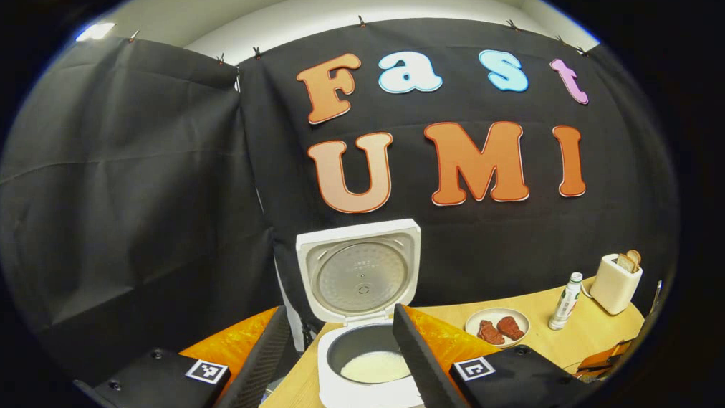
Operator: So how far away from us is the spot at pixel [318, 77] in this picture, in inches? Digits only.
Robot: 32.9
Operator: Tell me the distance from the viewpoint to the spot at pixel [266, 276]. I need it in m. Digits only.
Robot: 0.926
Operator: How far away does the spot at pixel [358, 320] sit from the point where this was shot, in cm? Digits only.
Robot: 46.9
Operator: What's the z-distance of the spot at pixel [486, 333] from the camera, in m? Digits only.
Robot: 0.481
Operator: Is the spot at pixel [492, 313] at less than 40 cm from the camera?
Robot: no
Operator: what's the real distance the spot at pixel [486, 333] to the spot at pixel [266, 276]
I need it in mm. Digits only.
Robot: 912
